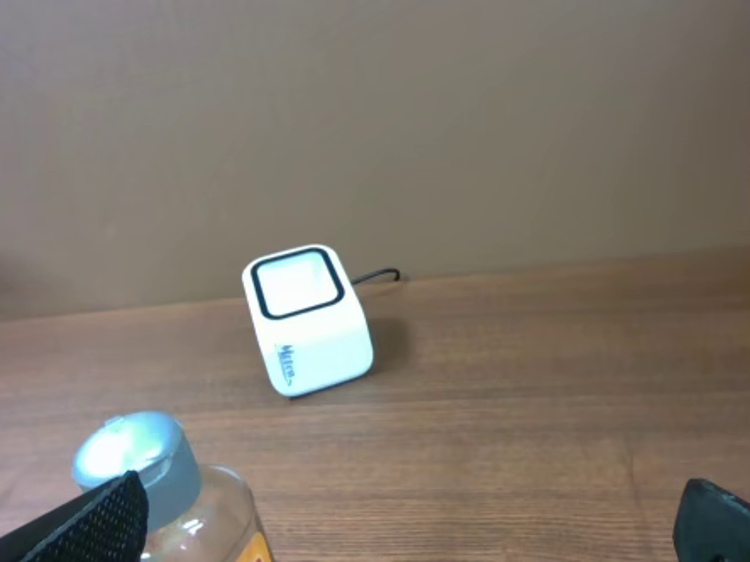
1. If the camera's near clipping plane were pushed steadily outward, which of the white scanner or the silver cap seen at (x=139, y=442) would get clipped first?
The silver cap
2. To tow the silver cap seen at (x=139, y=442) further from the centre of the photo, which side of it should the rope be tied to, left or right?
Left
3. Cropping slivers off the image's lower edge, which object is lost sooner, the silver cap seen at (x=139, y=442) or the white scanner?
The silver cap
4. If depth keying removed only the more distant of the white scanner and the silver cap seen at (x=139, y=442), would the silver cap seen at (x=139, y=442) disappear from the picture?
No
